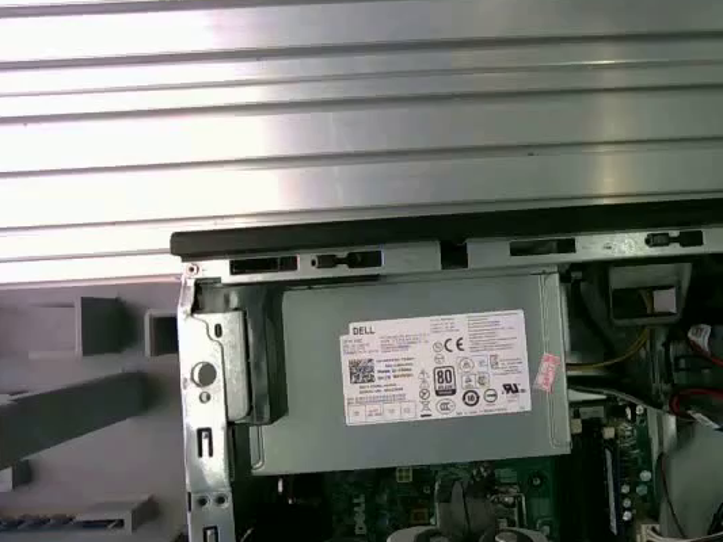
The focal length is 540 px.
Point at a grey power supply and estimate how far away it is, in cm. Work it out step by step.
Position in the image: (410, 370)
Edges: (287, 379), (557, 360)
Apparent span = √((557 - 287)² + (379 - 360)²) = 271 px
Real span ≈ 11.2 cm
Distance = focal length × real span / apparent span = 540 × 11.2 / 271 = 22.3 cm
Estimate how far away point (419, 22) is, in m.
0.388
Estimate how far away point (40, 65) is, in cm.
38.2
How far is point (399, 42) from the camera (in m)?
0.387
